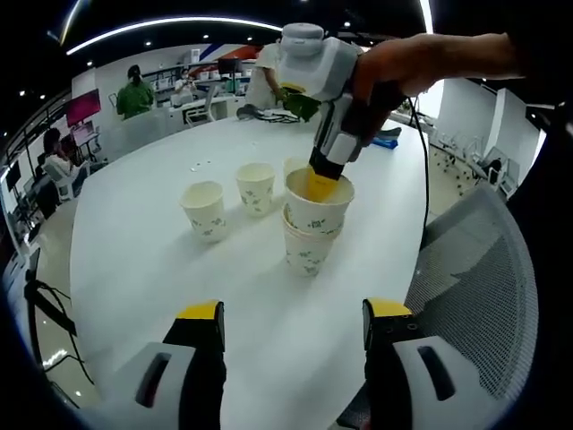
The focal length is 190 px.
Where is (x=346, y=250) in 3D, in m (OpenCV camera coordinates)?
(0.089, 0.055, 0.296)

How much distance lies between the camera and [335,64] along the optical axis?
0.399 ft

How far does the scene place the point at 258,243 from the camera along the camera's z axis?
300 millimetres

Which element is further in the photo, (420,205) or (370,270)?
(420,205)

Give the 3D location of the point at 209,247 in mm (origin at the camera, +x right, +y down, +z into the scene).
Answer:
(-134, 50, 286)

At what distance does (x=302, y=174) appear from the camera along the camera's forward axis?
210 millimetres

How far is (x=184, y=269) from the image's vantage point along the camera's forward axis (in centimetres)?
25.0

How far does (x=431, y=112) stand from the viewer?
2796 millimetres

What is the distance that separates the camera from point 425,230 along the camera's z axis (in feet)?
1.237

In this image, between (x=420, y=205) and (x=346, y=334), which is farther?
(x=420, y=205)

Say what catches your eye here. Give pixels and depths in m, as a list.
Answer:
- table [161, 269]: 0.243 m
- top cup [320, 206]: 0.171 m

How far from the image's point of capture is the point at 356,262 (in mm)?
278

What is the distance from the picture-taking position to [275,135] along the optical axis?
74.7cm

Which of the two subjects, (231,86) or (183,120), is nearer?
(183,120)

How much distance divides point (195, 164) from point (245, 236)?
37.1cm

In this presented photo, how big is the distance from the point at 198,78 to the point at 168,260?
4301 mm

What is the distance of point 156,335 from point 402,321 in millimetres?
271

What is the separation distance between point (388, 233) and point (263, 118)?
99.6 cm
